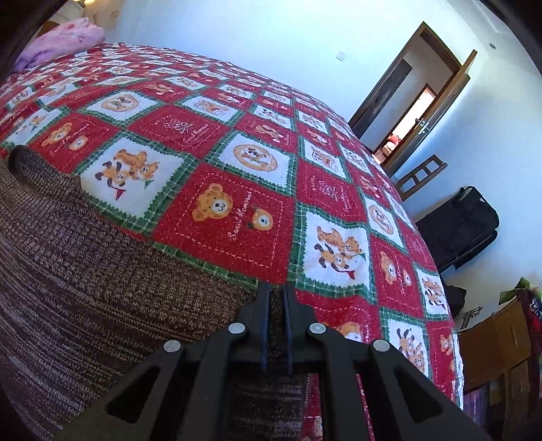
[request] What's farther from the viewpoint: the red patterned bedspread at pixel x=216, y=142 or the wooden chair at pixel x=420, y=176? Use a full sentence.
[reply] In terms of distance to the camera, between the red patterned bedspread at pixel x=216, y=142 and the wooden chair at pixel x=420, y=176 the larger belongs to the wooden chair.
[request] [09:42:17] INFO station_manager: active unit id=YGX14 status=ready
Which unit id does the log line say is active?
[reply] YGX14
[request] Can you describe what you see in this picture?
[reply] Your black gripper is in front of a bed with a red and white teddy bear patterned cover and a dark brown cloth on it, in a room with pale walls and an open door.
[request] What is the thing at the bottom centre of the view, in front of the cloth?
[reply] Your black gripper
